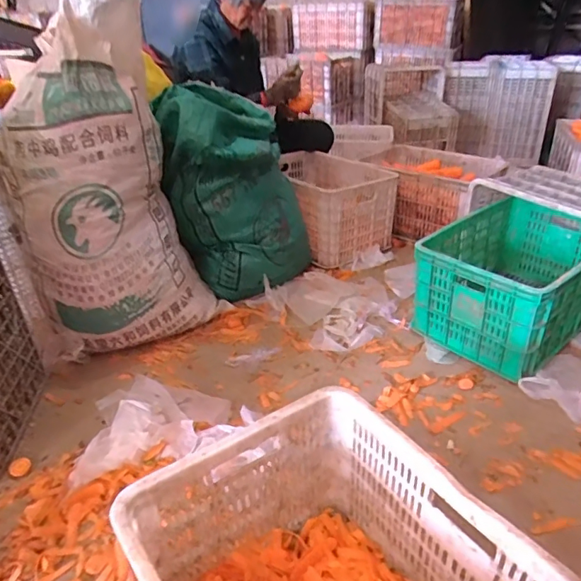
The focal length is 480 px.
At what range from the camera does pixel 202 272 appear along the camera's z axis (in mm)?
1436

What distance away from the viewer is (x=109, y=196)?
1.124 metres

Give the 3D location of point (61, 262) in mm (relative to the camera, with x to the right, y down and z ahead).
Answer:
(-511, -62, 1128)

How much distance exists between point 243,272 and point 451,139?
63.33 inches

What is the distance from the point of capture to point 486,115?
2.498 meters

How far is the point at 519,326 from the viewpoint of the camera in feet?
3.386

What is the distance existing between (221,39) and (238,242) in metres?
0.866

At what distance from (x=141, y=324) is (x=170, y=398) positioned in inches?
11.09

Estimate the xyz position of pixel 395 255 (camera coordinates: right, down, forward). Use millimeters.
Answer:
(380, -125, 1731)

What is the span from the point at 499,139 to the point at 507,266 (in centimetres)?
138.7

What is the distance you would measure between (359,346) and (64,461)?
0.714 meters

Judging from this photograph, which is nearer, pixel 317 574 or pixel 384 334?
pixel 317 574

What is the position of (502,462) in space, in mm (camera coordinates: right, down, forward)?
(417, 337, 908)

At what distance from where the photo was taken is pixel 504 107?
8.314 feet

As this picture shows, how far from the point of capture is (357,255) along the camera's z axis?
169.4cm

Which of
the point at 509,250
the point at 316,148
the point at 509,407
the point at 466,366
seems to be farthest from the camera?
the point at 316,148

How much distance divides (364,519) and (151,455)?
0.429 metres

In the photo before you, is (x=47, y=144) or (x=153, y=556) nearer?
(x=153, y=556)

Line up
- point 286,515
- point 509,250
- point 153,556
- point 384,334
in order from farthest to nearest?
point 509,250 > point 384,334 > point 286,515 > point 153,556

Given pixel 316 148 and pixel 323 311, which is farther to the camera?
pixel 316 148

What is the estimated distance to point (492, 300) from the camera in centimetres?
107.5

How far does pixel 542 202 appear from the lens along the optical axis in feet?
4.003

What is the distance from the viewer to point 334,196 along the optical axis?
5.182 ft
